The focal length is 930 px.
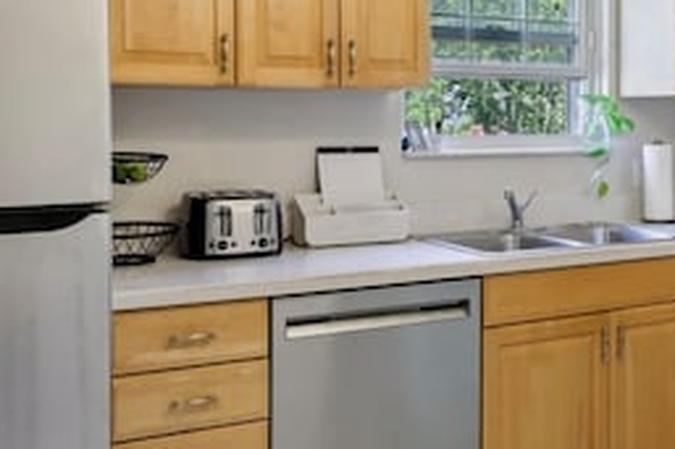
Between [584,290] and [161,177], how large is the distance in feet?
4.32

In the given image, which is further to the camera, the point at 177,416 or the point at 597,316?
the point at 597,316

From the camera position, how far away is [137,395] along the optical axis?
2339mm

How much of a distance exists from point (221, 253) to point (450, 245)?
72 cm

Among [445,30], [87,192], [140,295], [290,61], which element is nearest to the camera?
[87,192]

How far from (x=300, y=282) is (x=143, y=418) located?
1.58 ft

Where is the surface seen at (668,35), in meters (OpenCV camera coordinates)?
(1.24, -0.71, 3.32)

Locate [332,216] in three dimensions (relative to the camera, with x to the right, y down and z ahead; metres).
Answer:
(-0.01, -0.03, 2.96)

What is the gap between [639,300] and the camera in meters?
2.89

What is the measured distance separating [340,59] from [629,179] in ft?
4.74

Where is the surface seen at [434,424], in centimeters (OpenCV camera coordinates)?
(28, 55, 265)

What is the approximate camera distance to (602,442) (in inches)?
114

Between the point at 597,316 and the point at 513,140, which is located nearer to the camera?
the point at 597,316

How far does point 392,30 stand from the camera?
113 inches

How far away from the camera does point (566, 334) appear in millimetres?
2788

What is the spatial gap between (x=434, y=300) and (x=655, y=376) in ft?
2.83

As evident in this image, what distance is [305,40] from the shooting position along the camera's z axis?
276cm

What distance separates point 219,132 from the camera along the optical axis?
298 cm

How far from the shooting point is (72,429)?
1.97 m

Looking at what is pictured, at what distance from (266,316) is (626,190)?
1.79m

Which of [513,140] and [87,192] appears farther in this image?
[513,140]

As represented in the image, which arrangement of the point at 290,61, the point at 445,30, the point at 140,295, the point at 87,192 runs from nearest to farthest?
the point at 87,192
the point at 140,295
the point at 290,61
the point at 445,30

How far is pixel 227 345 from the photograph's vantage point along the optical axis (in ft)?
7.90
